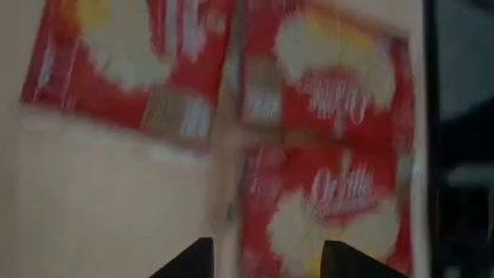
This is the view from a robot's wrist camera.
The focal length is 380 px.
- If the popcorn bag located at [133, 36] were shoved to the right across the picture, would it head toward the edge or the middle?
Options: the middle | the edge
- the middle
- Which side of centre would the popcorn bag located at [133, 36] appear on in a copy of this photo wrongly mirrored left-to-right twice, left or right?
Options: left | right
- left
